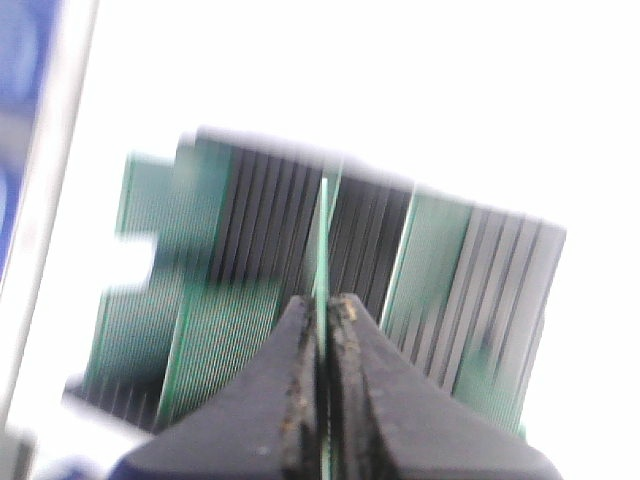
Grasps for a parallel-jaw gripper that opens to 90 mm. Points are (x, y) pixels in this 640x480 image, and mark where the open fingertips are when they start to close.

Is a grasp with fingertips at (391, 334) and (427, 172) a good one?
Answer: Yes

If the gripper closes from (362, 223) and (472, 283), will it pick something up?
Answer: Yes

